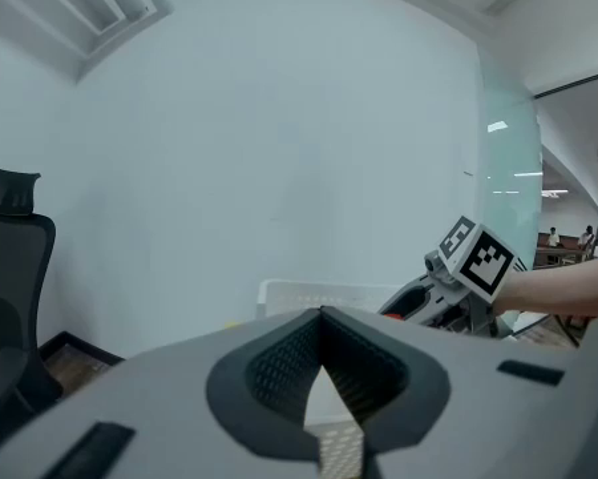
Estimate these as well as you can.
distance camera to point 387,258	942 millimeters.
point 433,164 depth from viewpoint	872 millimeters.
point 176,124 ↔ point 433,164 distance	1282 millimeters.
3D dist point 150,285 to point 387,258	1147 millimeters.
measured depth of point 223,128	756 millimeters.
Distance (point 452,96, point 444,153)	397 millimeters.
